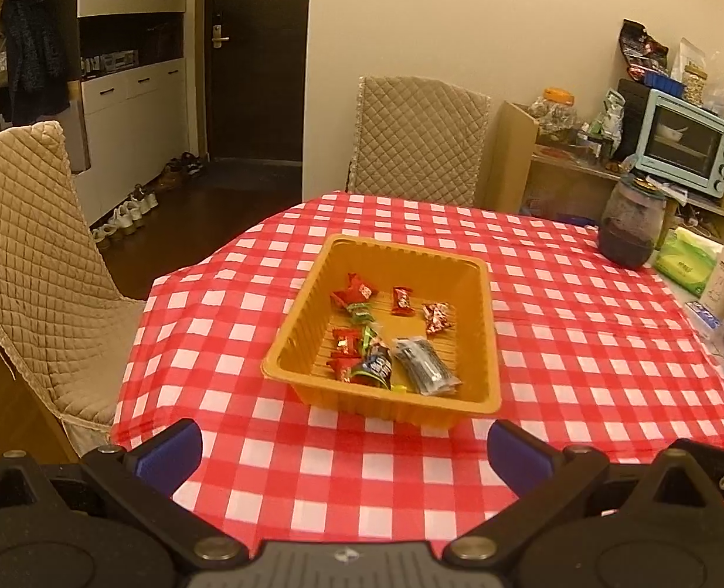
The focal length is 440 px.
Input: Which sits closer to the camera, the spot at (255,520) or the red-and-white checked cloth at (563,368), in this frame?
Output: spot at (255,520)
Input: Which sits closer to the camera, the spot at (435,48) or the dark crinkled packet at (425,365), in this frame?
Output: dark crinkled packet at (425,365)
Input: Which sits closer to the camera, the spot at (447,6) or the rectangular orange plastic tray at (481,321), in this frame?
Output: rectangular orange plastic tray at (481,321)
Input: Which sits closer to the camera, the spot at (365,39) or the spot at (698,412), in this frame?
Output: spot at (698,412)
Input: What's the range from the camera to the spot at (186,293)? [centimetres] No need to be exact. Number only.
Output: 56
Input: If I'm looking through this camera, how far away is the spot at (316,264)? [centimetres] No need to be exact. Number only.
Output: 52
